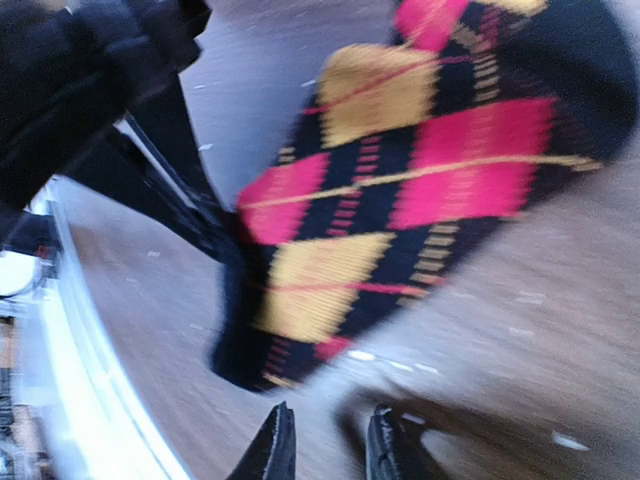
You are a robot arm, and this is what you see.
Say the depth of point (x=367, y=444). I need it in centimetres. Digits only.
9
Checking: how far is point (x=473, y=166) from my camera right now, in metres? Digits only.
0.10
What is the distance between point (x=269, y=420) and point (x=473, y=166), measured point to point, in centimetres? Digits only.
10
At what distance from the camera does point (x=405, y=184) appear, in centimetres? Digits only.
11
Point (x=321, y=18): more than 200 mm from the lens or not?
no
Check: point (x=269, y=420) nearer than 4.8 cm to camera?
no
